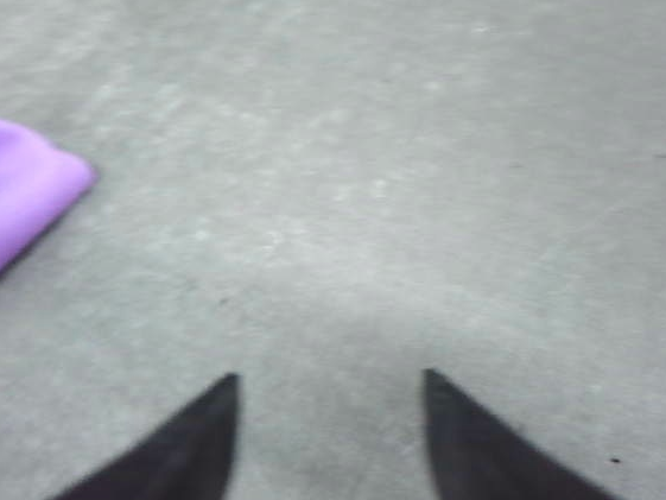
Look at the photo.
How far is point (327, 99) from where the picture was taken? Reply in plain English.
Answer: Depth: 45.2 centimetres.
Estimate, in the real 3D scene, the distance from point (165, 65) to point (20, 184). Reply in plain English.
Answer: approx 16.5 centimetres
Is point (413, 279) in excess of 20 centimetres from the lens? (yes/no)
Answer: yes
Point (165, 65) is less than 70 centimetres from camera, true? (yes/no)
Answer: yes
